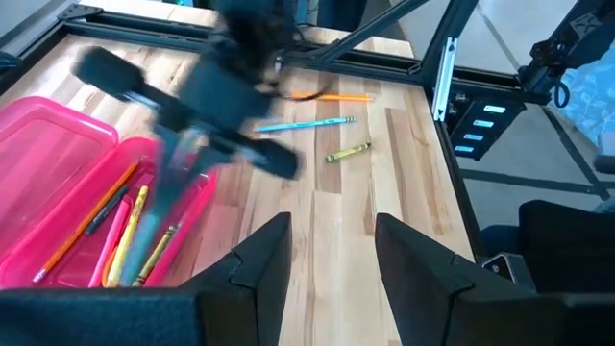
The surface at (556, 190) closer than the surface at (21, 235)?
=> nope
What is the depth value of the surface at (472, 210) (centimeters)? Digits only.
=> 46.8
If I'm looking through this camera, how far away is the surface at (181, 195) (centimeters)? Digits only.
=> 26.9
Depth ordering question: the surface at (569, 260) in front of the surface at (212, 59) relative to the camera?
=> nope
